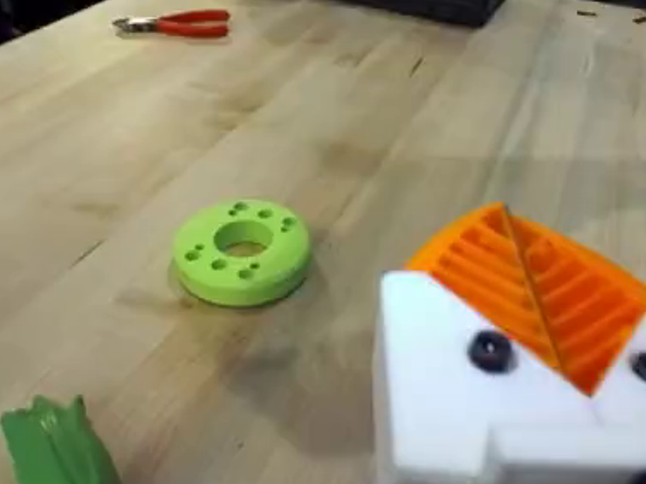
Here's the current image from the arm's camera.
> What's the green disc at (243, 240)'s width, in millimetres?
about 85 mm
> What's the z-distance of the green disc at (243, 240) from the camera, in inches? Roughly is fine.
about 17 in
